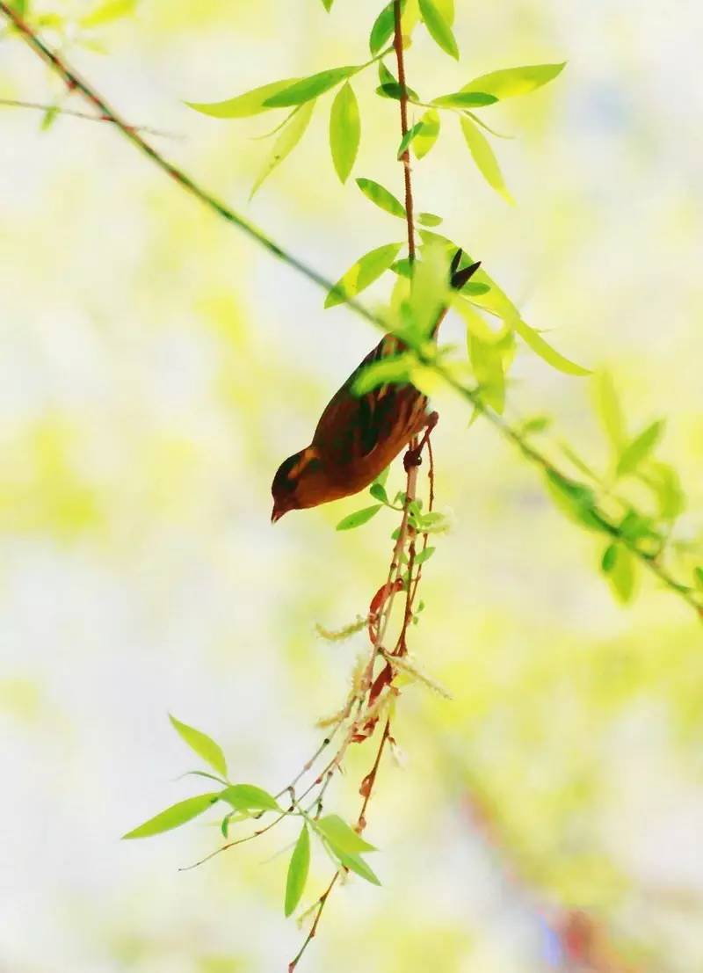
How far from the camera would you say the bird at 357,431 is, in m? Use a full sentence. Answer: Along the camera's viewing axis, the bird at 357,431 is 0.550 m out.
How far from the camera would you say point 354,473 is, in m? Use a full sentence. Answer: Along the camera's viewing axis, point 354,473 is 0.560 m out.
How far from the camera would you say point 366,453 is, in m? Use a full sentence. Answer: Along the camera's viewing axis, point 366,453 is 0.548 m out.
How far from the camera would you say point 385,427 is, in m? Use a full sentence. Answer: Along the camera's viewing axis, point 385,427 is 0.529 m out.
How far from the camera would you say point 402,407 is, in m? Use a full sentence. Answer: Along the camera's viewing axis, point 402,407 is 0.513 m out.
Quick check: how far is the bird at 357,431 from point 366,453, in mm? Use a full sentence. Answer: The vector from the bird at 357,431 to point 366,453 has a length of 10 mm.
